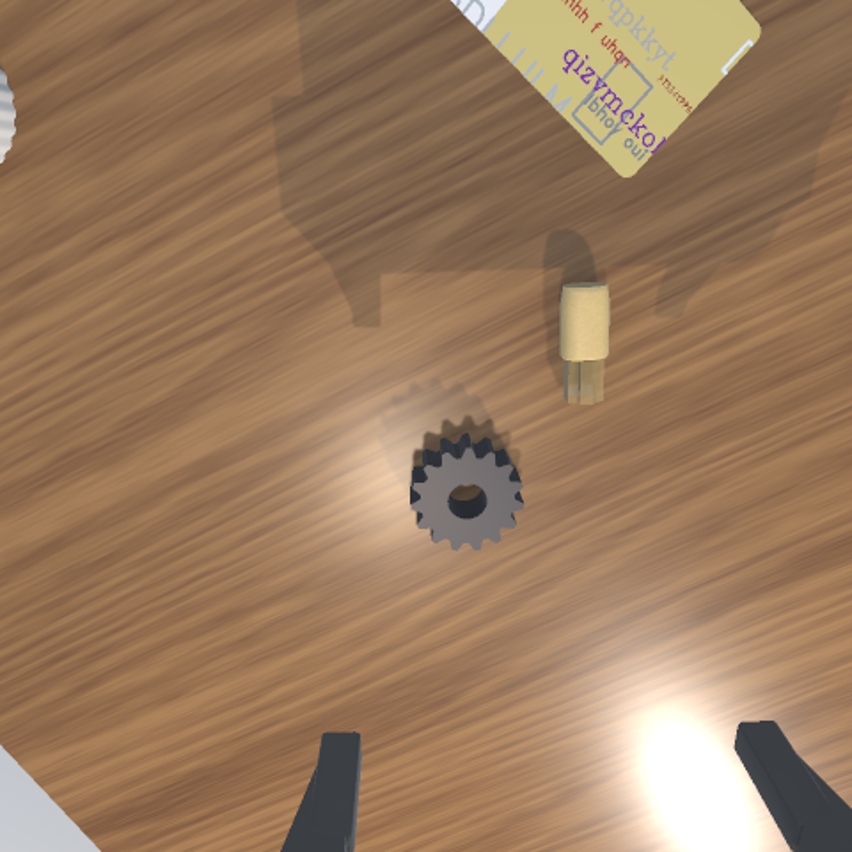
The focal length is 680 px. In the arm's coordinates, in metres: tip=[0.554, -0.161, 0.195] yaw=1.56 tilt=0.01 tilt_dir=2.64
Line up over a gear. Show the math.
Gear: pixel (471, 512)
Spot straight below the gripper: (487, 503)
Error right in the picture ≈ -0.006 m
Error up in the picture ≈ -0.005 m
Picture right, in the arm's axes = (cos(yaw), sin(yaw)) = (cos(1.56), sin(1.56)) = (0.011, 1.000)
Picture up, in the arm's axes = (-sin(yaw), cos(yaw)) = (-1.000, 0.011)
Move = error right × picture right + error up × picture up = -0.006 × (0.011, 1.000) + (-0.005) × (-1.000, 0.011) = (0.005, -0.006) m
New position = tip + move = (0.554, -0.161) + (0.005, -0.006) = (0.559, -0.167) m
Distance to move = √(0.005² + (-0.006)²) = 0.008 m
Lined up before the move (within 0.02 m)? 0.008 < 0.02, so yes
